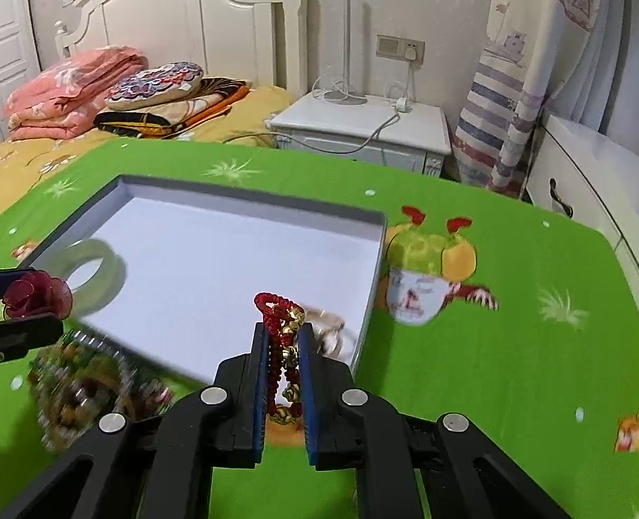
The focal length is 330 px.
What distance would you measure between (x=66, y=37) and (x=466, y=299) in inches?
88.67

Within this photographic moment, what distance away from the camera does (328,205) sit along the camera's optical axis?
0.270 m

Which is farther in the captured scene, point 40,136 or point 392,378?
point 40,136

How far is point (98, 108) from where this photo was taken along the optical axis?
98.5 cm

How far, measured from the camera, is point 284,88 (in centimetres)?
117.9

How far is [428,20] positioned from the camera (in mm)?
871

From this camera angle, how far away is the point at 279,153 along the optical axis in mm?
403

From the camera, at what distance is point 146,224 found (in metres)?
0.290

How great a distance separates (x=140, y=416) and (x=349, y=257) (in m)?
0.193

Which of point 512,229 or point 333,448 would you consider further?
point 512,229

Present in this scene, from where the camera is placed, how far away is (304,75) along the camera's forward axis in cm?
112.2

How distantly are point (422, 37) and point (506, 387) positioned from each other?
1168 millimetres

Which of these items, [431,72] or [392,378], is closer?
[392,378]

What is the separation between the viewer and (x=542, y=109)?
1.779 feet

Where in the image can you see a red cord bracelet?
[282, 328]

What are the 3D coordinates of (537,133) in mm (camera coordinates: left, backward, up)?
(-513, -585, 282)

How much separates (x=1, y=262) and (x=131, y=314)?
22.9 cm

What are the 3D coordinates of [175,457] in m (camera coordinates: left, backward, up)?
(0.028, -0.052, -0.040)
